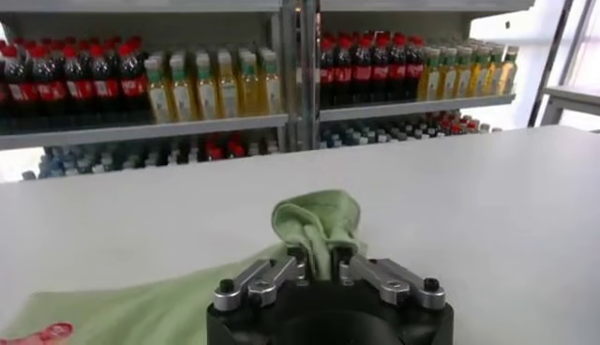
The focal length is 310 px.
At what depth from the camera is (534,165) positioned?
1.733ft

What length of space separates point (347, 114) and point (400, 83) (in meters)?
0.24

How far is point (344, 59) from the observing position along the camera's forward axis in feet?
3.55

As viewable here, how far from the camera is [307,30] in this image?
88.0 cm

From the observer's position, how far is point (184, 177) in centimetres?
48.9

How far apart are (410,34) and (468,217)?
1.32 meters

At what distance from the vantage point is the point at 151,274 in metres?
0.30

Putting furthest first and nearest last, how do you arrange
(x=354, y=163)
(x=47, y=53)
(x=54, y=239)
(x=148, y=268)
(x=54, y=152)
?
(x=54, y=152) → (x=47, y=53) → (x=354, y=163) → (x=54, y=239) → (x=148, y=268)

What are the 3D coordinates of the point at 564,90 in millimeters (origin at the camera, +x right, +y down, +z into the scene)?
(923, -299, 1074)

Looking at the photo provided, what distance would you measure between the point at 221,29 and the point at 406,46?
71.7 cm

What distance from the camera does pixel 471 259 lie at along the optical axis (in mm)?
319

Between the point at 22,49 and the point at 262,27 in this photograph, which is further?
the point at 262,27

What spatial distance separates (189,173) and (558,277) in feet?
1.60

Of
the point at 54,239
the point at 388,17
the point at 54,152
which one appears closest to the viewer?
the point at 54,239

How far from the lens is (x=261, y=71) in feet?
3.43

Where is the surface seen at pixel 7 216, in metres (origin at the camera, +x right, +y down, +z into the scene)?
(-0.376, 0.052, 0.389)

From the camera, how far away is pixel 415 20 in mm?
1428

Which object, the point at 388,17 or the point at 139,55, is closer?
the point at 139,55

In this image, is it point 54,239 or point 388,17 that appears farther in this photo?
point 388,17

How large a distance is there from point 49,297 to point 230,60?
866 millimetres

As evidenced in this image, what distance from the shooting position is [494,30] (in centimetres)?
152.6

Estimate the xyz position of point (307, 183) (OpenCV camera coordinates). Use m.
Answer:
(0.008, 0.012, 0.470)

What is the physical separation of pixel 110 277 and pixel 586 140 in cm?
86.8
